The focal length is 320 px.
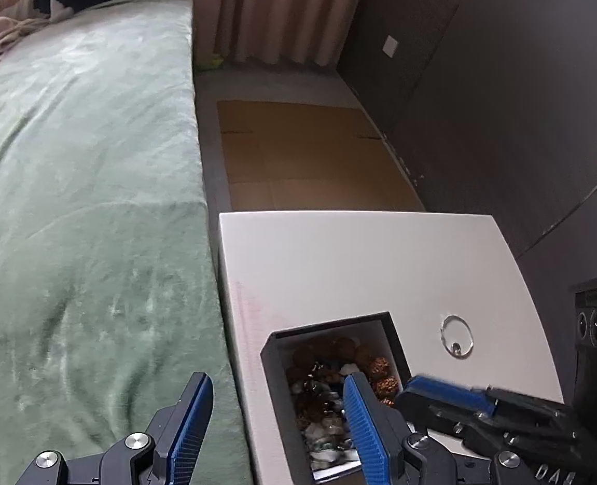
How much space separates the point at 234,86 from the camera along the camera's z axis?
135.1cm

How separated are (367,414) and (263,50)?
5.553 ft

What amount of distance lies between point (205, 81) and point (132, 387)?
1458mm

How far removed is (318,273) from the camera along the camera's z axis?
1.096ft

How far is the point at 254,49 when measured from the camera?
1.406 metres

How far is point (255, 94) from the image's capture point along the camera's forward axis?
1.344m

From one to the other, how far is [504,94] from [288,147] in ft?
2.552

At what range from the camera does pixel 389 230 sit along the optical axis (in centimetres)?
39.7

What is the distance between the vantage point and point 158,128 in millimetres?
423

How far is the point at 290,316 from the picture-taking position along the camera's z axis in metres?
0.298

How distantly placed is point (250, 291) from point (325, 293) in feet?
0.252

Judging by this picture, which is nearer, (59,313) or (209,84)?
(59,313)

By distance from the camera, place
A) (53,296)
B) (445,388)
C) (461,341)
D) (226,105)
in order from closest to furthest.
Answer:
1. (445,388)
2. (53,296)
3. (461,341)
4. (226,105)

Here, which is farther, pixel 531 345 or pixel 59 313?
pixel 531 345

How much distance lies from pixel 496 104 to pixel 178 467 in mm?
1067

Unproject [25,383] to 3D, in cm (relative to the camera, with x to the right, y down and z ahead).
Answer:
(-25.2, 11.7, 19.2)

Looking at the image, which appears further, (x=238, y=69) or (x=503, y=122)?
(x=238, y=69)

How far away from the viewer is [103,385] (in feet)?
0.704

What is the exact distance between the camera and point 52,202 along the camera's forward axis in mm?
306

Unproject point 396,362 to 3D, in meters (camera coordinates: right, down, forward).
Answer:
(0.083, 0.096, 0.243)

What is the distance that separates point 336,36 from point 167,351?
67.23 inches

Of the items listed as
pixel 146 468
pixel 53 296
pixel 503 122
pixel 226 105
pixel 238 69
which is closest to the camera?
pixel 146 468

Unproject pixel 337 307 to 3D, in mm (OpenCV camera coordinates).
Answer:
(40, 65, 316)
